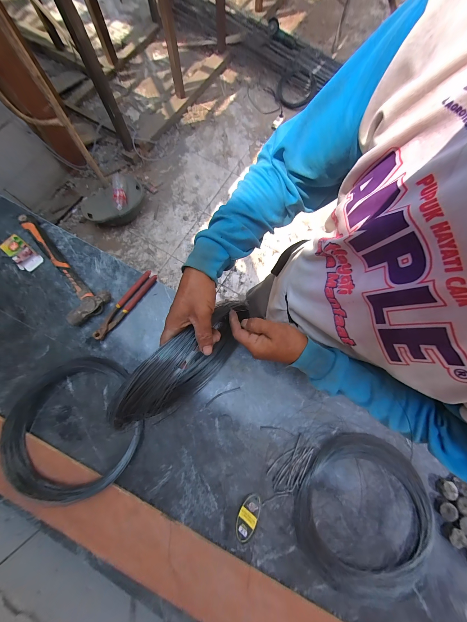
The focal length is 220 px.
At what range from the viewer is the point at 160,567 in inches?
18.63

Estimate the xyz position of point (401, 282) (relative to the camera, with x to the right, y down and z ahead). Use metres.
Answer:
(0.155, -0.026, 0.207)

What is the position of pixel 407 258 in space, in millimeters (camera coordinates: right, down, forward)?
(158, -48, 204)

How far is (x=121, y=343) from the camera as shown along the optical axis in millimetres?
588

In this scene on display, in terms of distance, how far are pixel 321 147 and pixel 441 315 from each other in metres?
0.24

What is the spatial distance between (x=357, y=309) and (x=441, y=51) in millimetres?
213

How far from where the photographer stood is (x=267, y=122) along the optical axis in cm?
171.1

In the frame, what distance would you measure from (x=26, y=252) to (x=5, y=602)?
2.500 ft

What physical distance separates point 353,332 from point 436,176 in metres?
0.17

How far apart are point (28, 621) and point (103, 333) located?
57.0 cm

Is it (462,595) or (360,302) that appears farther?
(462,595)

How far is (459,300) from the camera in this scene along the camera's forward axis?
171 mm

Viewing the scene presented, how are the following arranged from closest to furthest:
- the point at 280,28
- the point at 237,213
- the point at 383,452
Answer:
the point at 237,213 → the point at 383,452 → the point at 280,28

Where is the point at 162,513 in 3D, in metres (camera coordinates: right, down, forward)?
(-0.159, 0.454, 0.503)

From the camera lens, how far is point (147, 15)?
1492 mm

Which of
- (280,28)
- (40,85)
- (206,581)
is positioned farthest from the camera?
(280,28)

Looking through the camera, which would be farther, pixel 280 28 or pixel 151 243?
pixel 280 28

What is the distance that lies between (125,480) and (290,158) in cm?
71.9

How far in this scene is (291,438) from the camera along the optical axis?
1.799ft

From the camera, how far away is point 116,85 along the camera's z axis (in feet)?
5.14

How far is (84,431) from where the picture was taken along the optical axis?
21.36 inches

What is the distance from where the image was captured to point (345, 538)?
0.49 m
